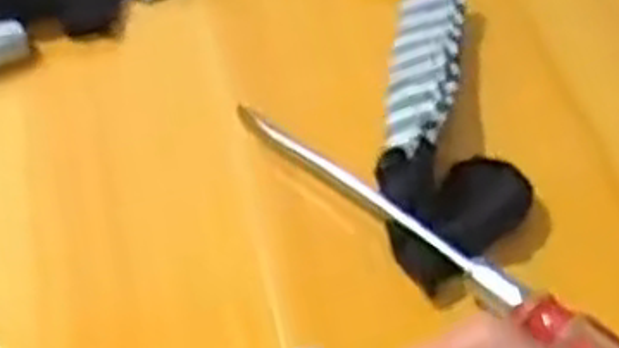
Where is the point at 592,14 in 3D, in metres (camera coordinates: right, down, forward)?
(0.139, -0.079, 0.544)

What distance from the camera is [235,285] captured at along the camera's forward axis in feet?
1.461

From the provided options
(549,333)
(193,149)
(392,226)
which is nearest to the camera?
(549,333)

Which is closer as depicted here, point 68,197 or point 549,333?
point 549,333

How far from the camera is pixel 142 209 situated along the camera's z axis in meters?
0.474

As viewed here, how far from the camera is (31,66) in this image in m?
0.543

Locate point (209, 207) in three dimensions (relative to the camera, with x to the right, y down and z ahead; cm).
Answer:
(-4.1, 1.4, 47.1)

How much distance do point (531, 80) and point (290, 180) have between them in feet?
0.437

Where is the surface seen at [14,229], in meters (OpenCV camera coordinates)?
(-0.119, 0.023, 0.468)

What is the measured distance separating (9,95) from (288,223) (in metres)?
0.158

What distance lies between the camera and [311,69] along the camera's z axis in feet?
1.799

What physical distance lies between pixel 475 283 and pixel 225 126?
142 mm

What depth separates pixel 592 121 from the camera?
0.504m

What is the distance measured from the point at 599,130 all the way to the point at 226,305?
0.614 ft

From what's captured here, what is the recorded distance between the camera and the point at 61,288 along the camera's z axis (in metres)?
0.447

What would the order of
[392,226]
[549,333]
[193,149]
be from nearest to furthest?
1. [549,333]
2. [392,226]
3. [193,149]

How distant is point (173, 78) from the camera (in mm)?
531

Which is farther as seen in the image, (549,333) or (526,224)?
(526,224)

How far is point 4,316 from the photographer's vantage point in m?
0.438

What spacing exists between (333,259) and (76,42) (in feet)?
0.617

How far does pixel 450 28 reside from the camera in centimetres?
52.3

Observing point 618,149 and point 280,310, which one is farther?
point 618,149

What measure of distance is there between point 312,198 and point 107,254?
85mm
